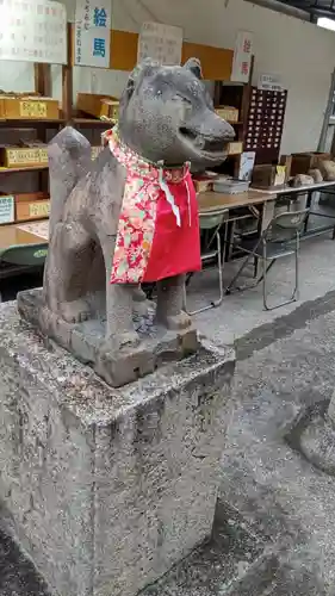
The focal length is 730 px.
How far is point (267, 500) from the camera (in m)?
2.431
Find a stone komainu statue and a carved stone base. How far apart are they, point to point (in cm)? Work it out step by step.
Stone komainu statue: at (131, 217), depth ≈ 155.8 cm
Carved stone base: at (97, 347), depth ≈ 168.7 cm
Difference in the image plane ≈ 29.8 cm
Depth difference = 168.7 - 155.8 = 12.9 cm
Distance = sqrt(difference in the image plane^2 + depth difference^2) = sqrt(29.8^2 + 12.9^2) = 32.5 cm
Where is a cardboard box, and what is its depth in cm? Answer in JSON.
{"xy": [98, 105], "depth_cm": 386.1}
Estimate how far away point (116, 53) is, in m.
3.789
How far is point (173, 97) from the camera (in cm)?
148.2
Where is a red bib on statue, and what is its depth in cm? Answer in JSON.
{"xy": [154, 221], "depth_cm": 158.8}
